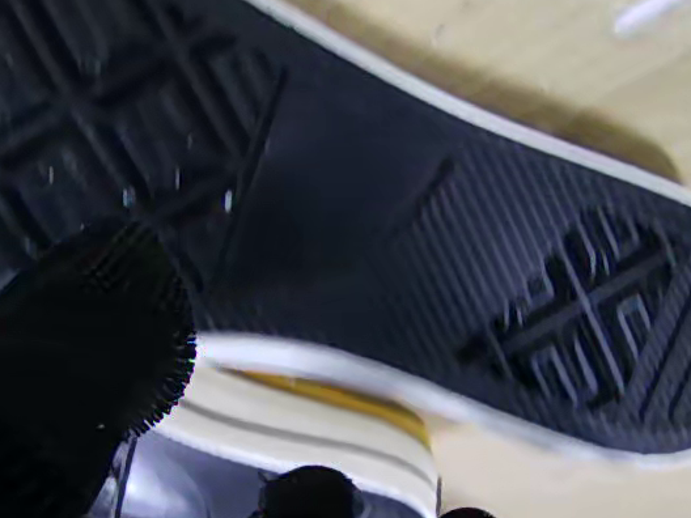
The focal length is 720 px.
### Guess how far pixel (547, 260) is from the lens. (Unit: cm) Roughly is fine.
15 centimetres

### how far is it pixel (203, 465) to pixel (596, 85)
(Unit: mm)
181 millimetres

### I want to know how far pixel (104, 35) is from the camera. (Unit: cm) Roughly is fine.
14 centimetres

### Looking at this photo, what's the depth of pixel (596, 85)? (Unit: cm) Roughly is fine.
16 centimetres

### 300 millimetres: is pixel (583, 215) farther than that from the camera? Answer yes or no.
No

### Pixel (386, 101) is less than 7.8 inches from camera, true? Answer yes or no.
Yes

